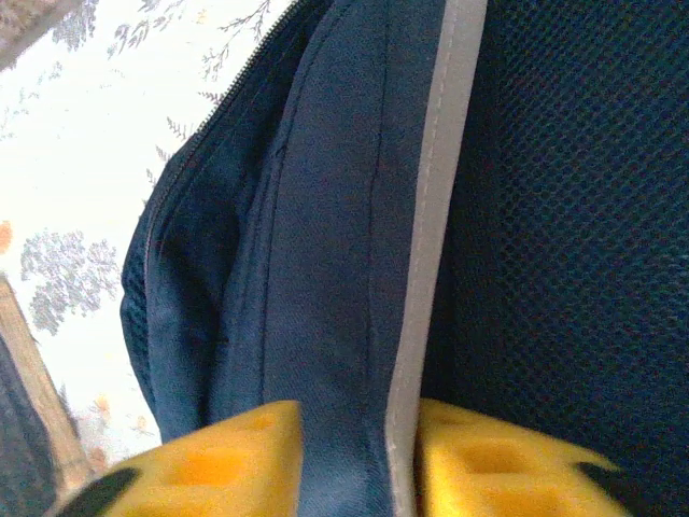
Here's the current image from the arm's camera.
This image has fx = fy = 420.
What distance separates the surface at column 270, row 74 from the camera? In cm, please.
Roughly 13.7 cm.
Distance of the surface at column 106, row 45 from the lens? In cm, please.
Depth: 30.9 cm.
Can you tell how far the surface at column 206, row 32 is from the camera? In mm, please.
Close to 266 mm.
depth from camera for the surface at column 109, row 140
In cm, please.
That's 30.5 cm.
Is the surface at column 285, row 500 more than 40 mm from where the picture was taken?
Yes
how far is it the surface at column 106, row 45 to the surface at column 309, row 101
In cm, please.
Around 28.0 cm, point to point.
